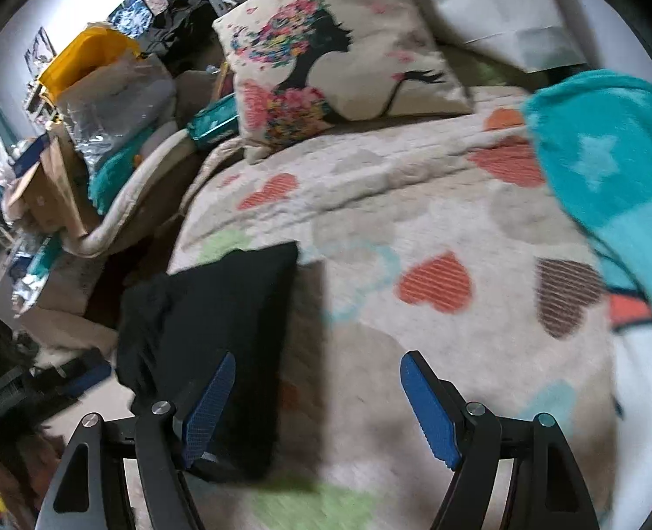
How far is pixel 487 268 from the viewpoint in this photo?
195mm

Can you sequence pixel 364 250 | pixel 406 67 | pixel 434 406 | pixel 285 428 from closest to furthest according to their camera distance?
pixel 434 406 → pixel 285 428 → pixel 364 250 → pixel 406 67

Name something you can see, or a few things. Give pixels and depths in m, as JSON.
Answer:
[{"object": "cream heart-print quilt", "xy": [408, 224], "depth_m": 0.249}]

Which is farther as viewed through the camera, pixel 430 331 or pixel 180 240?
pixel 180 240

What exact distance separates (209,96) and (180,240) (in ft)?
1.751

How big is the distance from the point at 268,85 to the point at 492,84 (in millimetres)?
387

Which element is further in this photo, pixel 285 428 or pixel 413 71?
pixel 413 71

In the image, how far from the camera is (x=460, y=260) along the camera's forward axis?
20.9 centimetres

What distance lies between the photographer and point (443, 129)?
30.5 centimetres

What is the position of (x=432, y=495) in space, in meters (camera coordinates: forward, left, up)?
(0.113, -0.070, -0.144)

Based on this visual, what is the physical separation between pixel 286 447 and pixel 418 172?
0.944 ft

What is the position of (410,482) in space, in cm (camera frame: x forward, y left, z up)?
(12.4, -5.6, -13.8)

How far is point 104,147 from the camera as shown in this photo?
46.4 centimetres

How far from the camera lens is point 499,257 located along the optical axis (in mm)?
195

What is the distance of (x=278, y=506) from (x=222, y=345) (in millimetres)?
131

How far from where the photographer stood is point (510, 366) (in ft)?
0.480

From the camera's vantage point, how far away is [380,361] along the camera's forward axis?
0.615 feet

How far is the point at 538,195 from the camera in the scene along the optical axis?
20.2 cm
